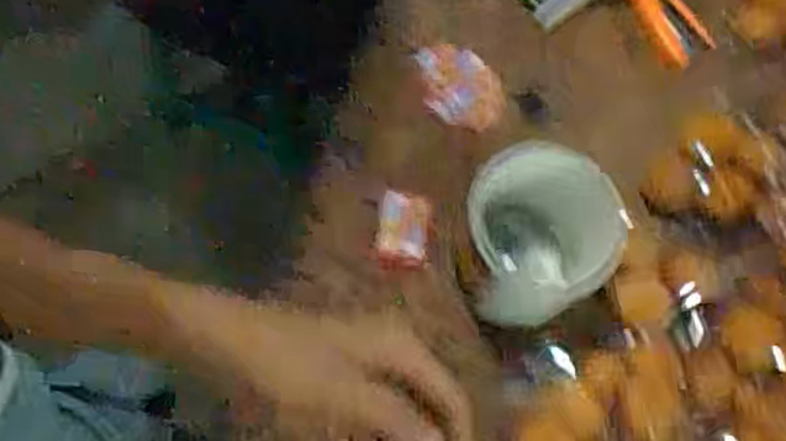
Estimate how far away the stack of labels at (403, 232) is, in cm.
71.7
